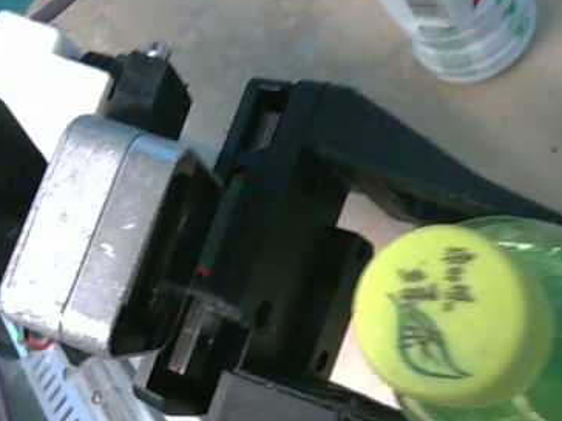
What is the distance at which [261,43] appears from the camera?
0.439 metres

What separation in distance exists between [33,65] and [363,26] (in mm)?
303

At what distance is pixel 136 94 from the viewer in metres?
0.121

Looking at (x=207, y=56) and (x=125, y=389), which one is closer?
(x=125, y=389)

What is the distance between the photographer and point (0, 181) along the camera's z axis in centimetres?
18.0

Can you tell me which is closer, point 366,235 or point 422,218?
point 422,218

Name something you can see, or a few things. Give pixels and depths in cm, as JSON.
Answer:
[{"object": "round yellow-green plastic cap", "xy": [451, 316], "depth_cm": 9.5}]

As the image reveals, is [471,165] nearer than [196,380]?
No

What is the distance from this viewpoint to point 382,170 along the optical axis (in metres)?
0.158

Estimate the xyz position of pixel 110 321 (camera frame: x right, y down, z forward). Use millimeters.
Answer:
(-29, 19, 104)

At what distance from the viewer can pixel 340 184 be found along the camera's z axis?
0.621 feet

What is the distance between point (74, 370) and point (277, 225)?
345mm

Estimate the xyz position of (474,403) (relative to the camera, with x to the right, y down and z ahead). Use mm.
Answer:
(30, 30, 92)

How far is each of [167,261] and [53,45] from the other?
5.0 cm

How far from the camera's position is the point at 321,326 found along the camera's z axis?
19.7 cm

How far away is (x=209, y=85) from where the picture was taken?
0.455 m

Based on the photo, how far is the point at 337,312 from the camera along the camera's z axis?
0.665ft
